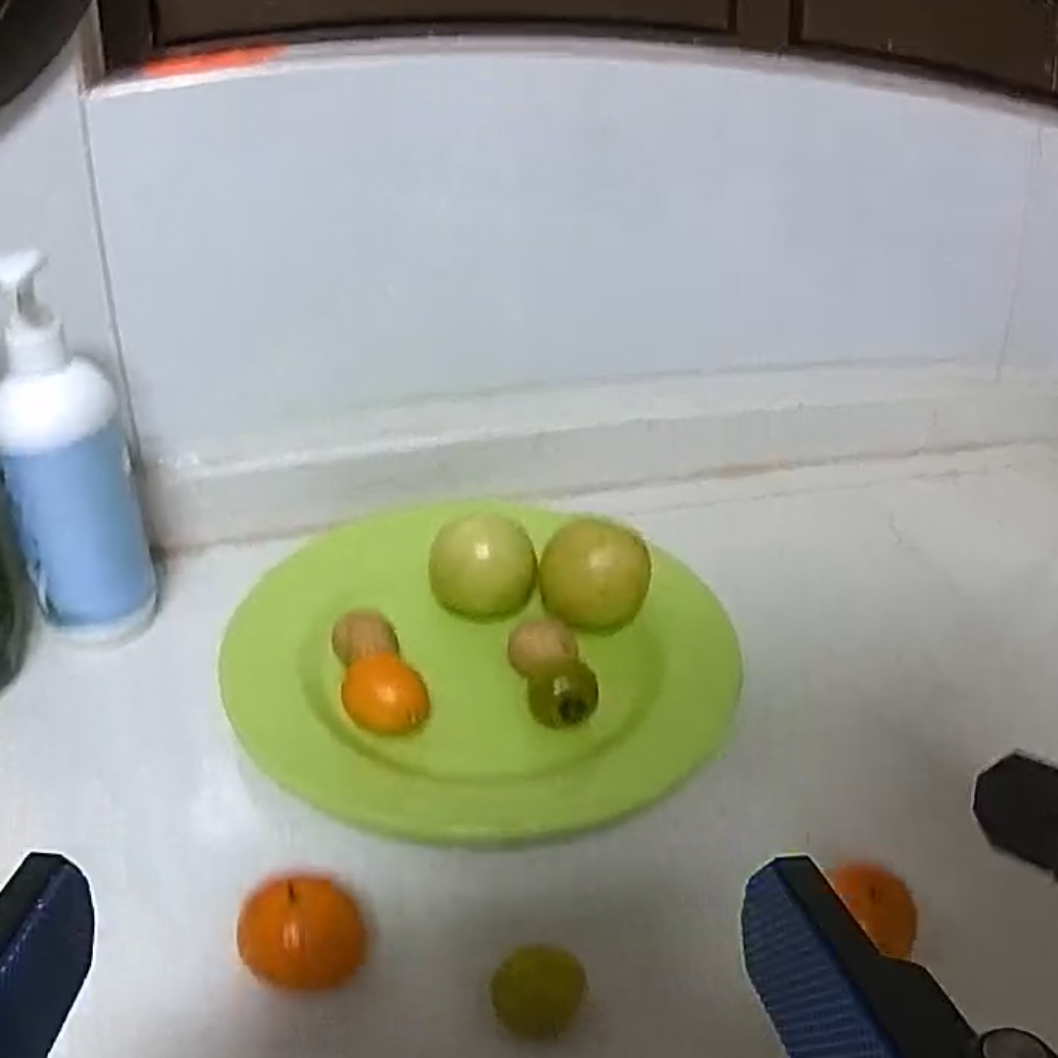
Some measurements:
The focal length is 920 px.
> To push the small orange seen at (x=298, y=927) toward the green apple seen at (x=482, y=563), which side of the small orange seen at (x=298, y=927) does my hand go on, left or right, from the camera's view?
Left.
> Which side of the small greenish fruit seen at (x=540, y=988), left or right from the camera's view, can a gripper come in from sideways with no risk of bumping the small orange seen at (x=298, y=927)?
Right.
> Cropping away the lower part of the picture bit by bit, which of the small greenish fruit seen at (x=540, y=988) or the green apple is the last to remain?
The green apple.
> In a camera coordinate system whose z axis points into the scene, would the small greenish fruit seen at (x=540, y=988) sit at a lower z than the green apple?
Yes.
